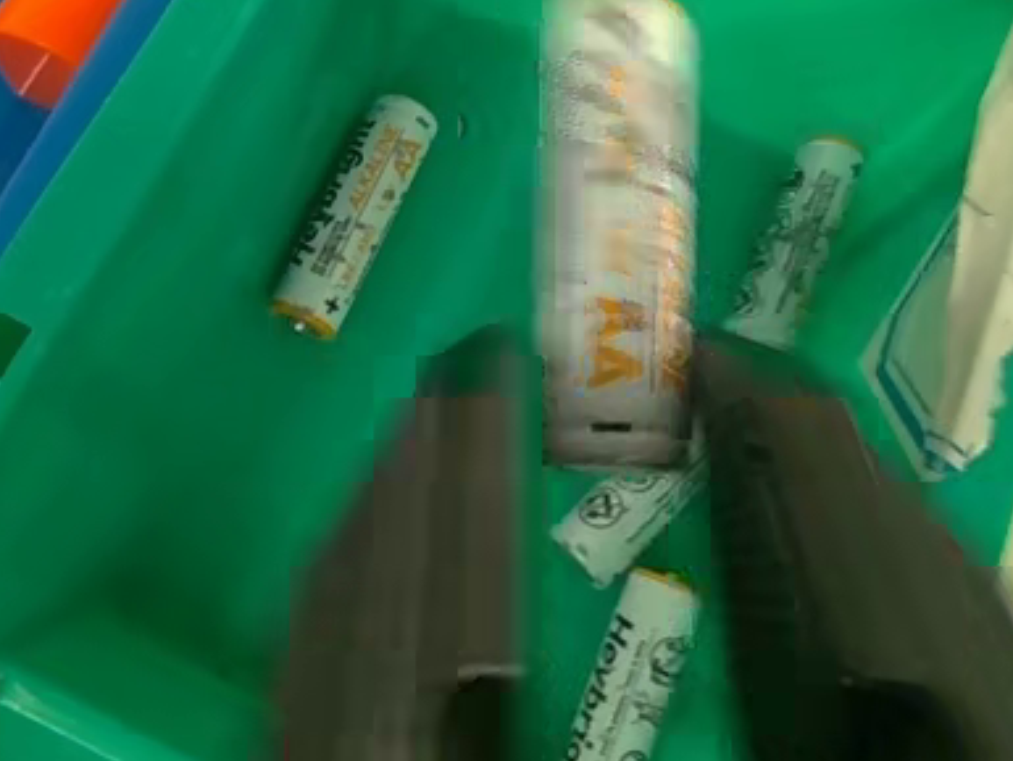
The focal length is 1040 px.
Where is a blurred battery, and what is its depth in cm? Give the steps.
Pixel: (619, 193)
Edges: (538, 221), (696, 224)
Apparent size = sqrt((696 - 538)**2 + (224 - 221)**2) = 158 px
True size ~ 1.6 cm
Distance = focal length * true size / apparent size = 1040 * 1.6 / 158 = 10.5 cm
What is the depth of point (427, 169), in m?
0.21
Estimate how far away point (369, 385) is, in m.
0.20
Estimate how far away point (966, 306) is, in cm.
13.3
